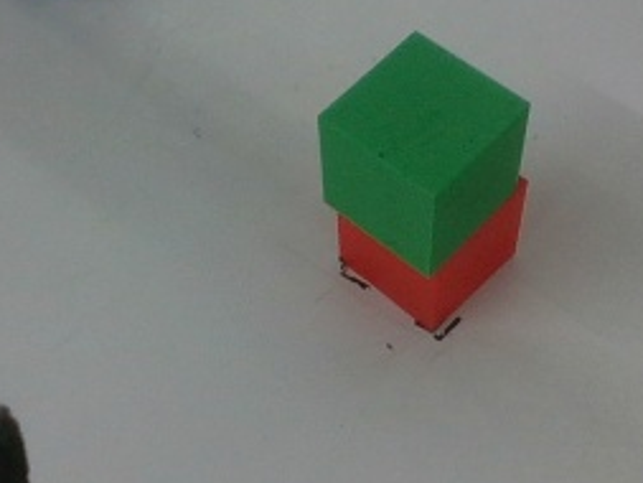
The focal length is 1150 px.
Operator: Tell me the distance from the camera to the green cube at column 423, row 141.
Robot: 37.4 centimeters, roughly.
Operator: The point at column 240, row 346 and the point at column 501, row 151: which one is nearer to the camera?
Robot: The nearer one is the point at column 501, row 151.
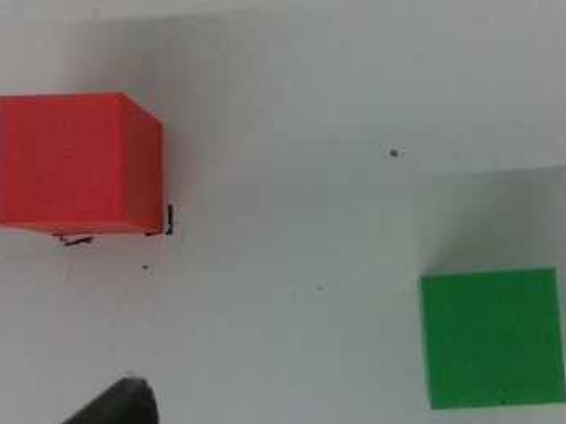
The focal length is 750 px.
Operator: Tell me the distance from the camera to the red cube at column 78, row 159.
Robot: 27.4 centimeters, roughly.
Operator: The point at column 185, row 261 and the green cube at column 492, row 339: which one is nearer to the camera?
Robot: The nearer one is the green cube at column 492, row 339.
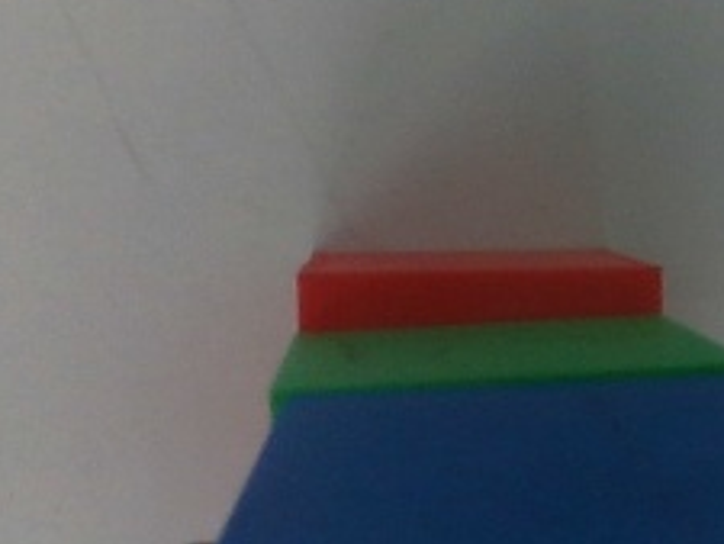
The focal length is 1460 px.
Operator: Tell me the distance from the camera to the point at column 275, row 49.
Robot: 23.9 centimeters, roughly.
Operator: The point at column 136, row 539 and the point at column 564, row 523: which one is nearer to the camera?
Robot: The nearer one is the point at column 564, row 523.
